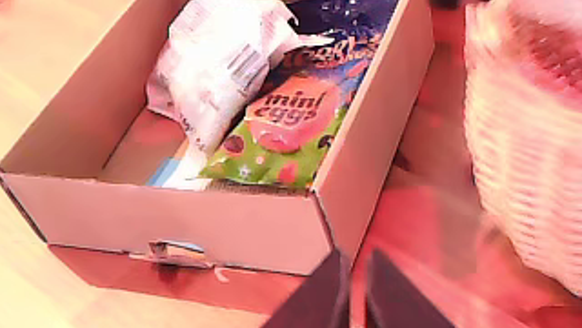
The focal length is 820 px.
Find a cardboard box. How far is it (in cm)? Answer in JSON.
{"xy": [90, 139], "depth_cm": 51.9}
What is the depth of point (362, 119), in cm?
43.5
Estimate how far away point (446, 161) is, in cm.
47.3
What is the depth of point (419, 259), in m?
0.42
